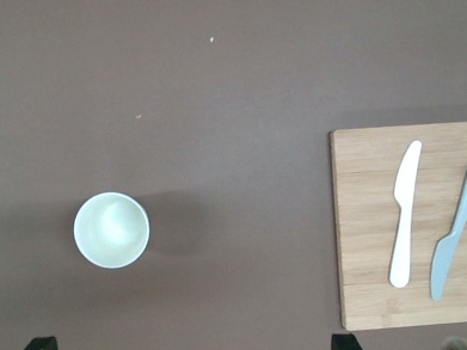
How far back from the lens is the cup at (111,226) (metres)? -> 0.545 metres
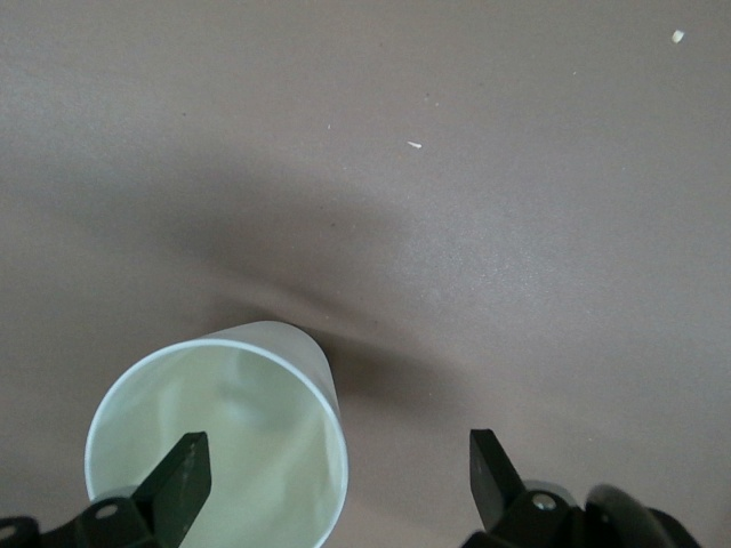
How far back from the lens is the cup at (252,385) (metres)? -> 0.205 metres
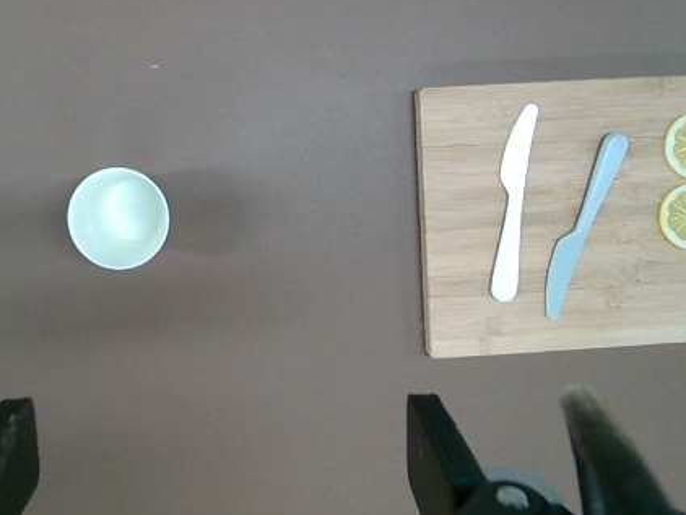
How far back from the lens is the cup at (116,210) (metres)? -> 0.549 metres
